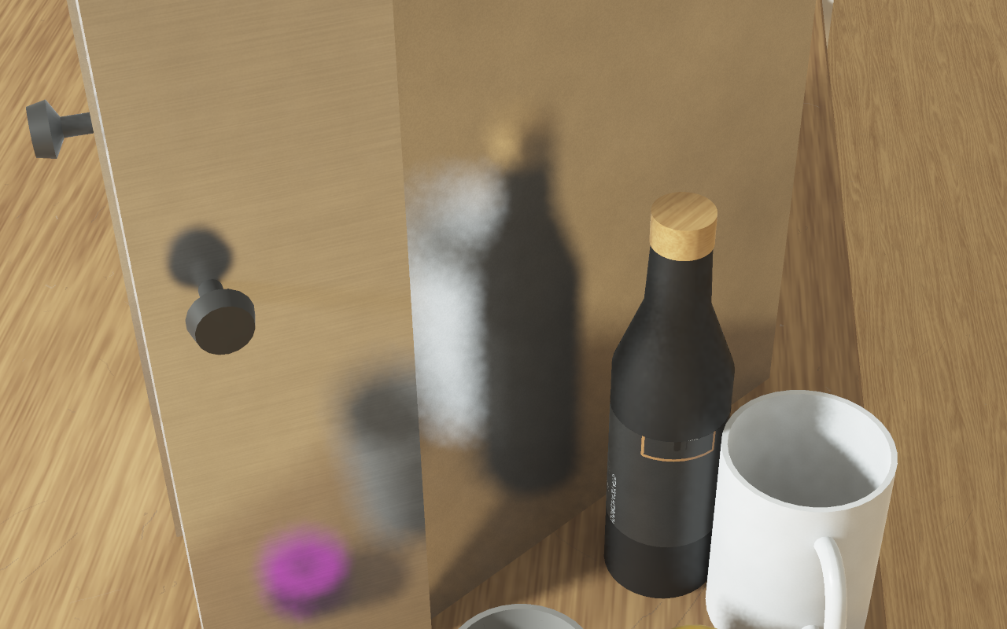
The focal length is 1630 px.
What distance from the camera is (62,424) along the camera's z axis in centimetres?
97.0

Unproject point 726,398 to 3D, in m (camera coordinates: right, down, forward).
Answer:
(0.108, 0.040, 0.788)

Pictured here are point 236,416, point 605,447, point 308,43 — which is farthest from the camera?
point 605,447

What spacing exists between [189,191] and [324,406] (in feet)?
0.441

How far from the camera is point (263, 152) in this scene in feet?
2.065

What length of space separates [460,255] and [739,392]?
30.7 cm

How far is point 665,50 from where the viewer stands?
2.493 ft

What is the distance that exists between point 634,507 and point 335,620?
16.0cm

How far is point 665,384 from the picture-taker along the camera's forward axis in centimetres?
77.0

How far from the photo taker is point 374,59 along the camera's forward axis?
0.621 m

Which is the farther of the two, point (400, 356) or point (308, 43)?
point (400, 356)

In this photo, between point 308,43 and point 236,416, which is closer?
point 308,43

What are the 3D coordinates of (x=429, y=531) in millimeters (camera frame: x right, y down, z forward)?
(-37, 108, 812)

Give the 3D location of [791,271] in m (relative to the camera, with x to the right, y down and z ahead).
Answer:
(0.190, -0.028, 1.075)

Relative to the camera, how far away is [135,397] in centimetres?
98.8

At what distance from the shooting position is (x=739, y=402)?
3.208 ft

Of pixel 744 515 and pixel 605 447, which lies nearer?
pixel 744 515

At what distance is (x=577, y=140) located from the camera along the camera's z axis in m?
0.745

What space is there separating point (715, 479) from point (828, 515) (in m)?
0.079

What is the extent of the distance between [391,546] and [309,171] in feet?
0.741

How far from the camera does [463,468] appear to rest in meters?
0.807

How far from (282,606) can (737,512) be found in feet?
0.736

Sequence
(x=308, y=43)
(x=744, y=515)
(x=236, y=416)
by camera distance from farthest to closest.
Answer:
(x=744, y=515) > (x=236, y=416) > (x=308, y=43)
